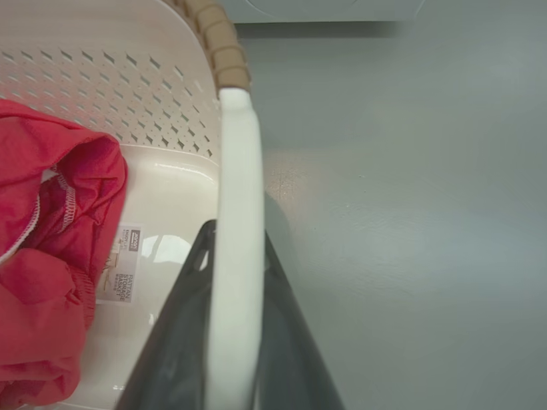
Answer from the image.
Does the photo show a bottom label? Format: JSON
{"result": true}
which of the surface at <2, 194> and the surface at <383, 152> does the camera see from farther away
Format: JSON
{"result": "surface at <383, 152>"}
